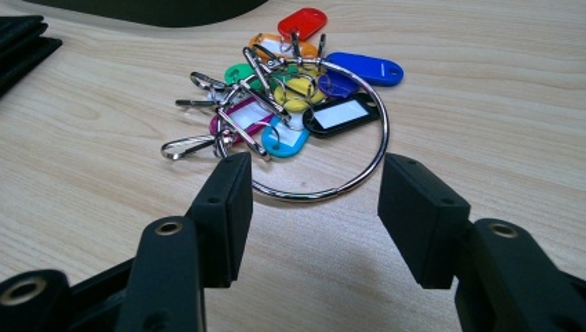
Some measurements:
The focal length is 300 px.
Seen from the camera, the surface at x=60, y=191 lies at a depth of 15.0 cm.
In this photo, of the surface at x=389, y=134 and the surface at x=571, y=68, the more distant one is the surface at x=571, y=68.
Going straight from the surface at x=571, y=68 to the surface at x=237, y=187 covers 21.3 cm.
When the surface at x=237, y=187 and the surface at x=510, y=87 are compared by distance to the camera, the closer is the surface at x=237, y=187.
The camera depth at the surface at x=38, y=240 is 13.6 cm.
From the lens, the surface at x=289, y=234 is about 12.9 cm away.
